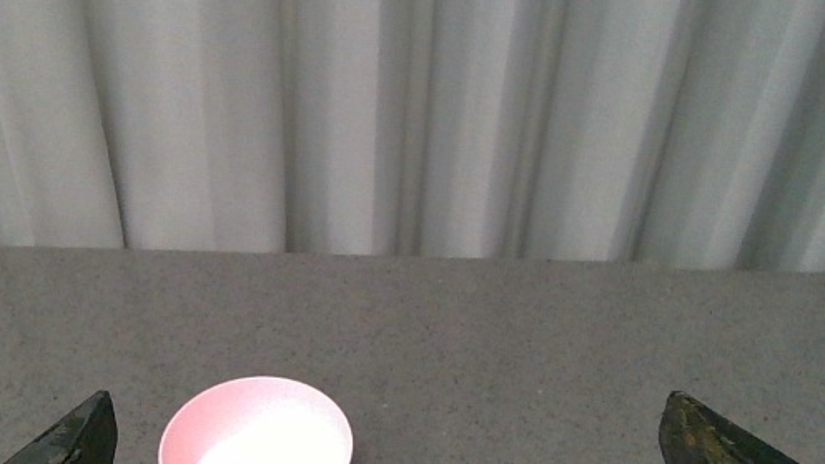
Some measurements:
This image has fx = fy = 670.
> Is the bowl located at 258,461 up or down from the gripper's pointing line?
It's down in the gripper's frame.
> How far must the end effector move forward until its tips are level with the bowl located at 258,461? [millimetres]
About 254 mm, forward only.
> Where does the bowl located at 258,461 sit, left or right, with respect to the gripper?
I'd say left.
